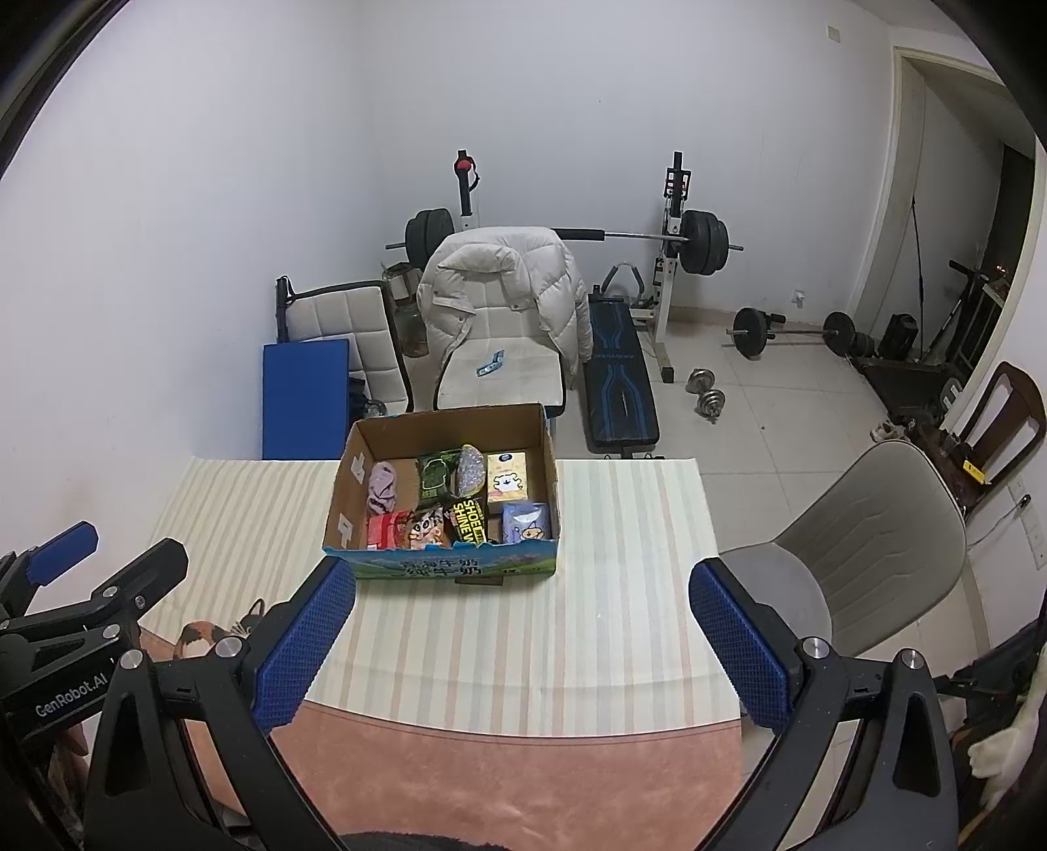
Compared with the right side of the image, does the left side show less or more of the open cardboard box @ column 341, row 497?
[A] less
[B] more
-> B
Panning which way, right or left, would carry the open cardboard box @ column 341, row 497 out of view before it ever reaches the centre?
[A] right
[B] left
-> A
